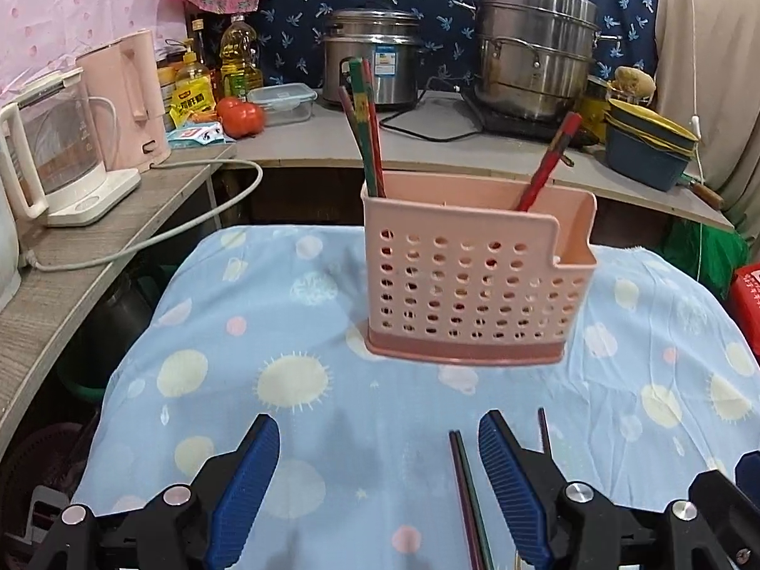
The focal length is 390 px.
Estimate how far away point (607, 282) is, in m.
0.381
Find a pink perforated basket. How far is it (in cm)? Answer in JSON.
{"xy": [471, 281], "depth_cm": 27.7}
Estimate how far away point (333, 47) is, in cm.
72.7
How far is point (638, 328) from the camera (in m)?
0.351
